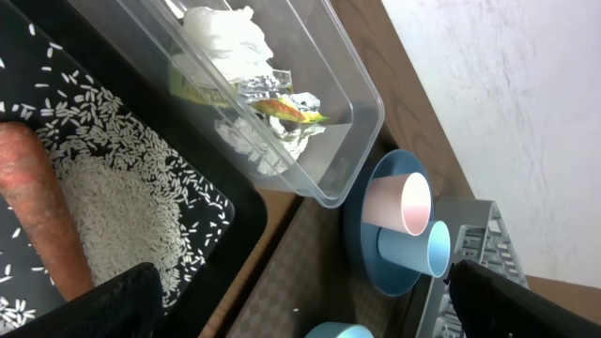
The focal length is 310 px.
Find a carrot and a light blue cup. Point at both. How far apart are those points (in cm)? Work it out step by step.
Carrot: pixel (30, 188), depth ≈ 17.4 cm
Light blue cup: pixel (420, 253), depth ≈ 39.7 cm
Difference across the image ≈ 32.6 cm
Depth difference = 39.7 - 17.4 = 22.3 cm
Straight-line distance = √(difference across the image² + depth difference²) = √(32.6² + 22.3²) = 39.5 cm
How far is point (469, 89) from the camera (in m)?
0.556
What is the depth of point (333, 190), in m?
0.265
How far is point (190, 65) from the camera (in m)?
0.191
